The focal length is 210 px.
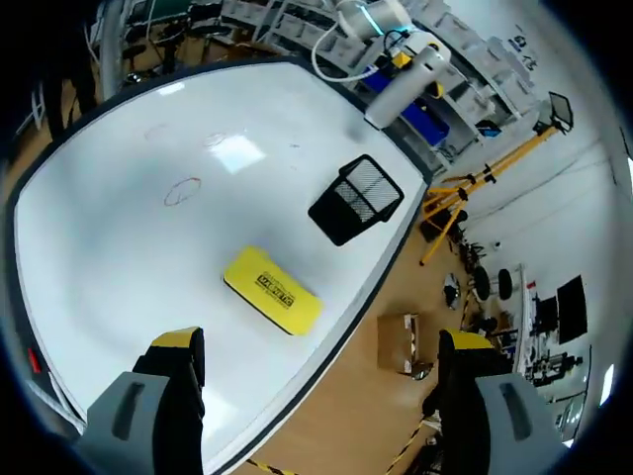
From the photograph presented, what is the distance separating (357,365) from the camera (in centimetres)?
105.6

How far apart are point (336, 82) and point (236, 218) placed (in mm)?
605

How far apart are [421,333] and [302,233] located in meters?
1.276

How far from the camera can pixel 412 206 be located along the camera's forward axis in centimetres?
44.6

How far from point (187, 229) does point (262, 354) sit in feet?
0.561

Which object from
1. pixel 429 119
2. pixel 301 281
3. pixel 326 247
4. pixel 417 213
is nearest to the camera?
pixel 301 281

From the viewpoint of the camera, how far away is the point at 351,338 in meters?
1.107

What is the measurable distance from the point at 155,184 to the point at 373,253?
34.5cm

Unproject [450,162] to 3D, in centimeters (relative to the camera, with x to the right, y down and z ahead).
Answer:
(113.0, -69.9, 148.5)

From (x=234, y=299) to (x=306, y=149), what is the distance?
0.909ft

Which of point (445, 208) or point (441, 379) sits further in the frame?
point (445, 208)

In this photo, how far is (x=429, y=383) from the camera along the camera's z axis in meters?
1.247

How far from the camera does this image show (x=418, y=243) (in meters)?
1.726

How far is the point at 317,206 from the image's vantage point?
291 mm

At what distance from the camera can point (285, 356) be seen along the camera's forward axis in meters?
0.214

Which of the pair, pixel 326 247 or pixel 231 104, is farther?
pixel 231 104

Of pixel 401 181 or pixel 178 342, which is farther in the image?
pixel 401 181

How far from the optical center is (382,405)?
3.321 feet

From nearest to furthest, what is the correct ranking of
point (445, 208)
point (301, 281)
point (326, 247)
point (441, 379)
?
point (441, 379)
point (301, 281)
point (326, 247)
point (445, 208)

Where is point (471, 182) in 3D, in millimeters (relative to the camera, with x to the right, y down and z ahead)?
(1397, -559, 1528)

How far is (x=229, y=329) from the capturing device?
0.650ft

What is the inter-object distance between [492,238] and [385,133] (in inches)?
96.28

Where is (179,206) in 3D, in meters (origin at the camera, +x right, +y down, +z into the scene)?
(-0.179, -0.045, 0.216)
